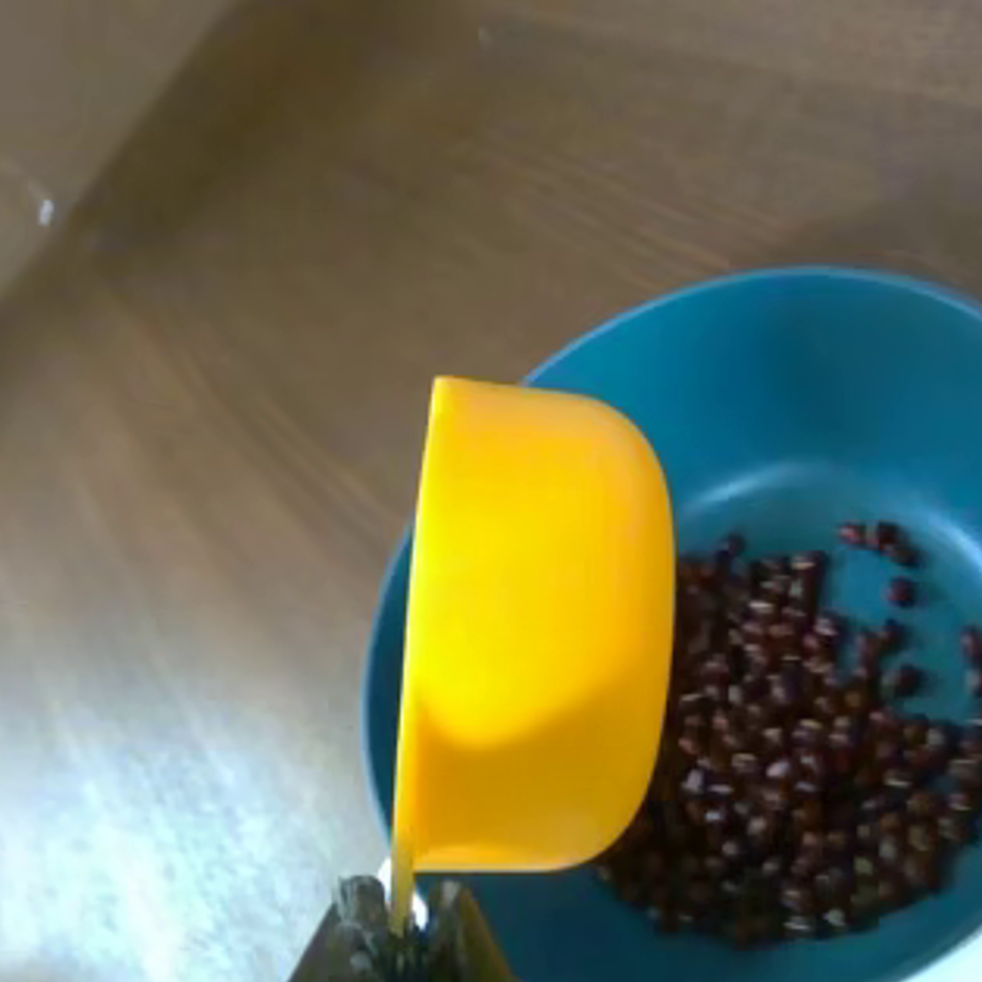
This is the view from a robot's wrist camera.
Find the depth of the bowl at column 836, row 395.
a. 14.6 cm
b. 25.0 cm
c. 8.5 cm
b
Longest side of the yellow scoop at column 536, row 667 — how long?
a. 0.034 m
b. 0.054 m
b
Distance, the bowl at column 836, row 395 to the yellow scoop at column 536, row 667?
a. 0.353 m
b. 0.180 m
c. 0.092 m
b
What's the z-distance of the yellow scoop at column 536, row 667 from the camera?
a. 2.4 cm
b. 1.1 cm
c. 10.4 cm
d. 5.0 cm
c
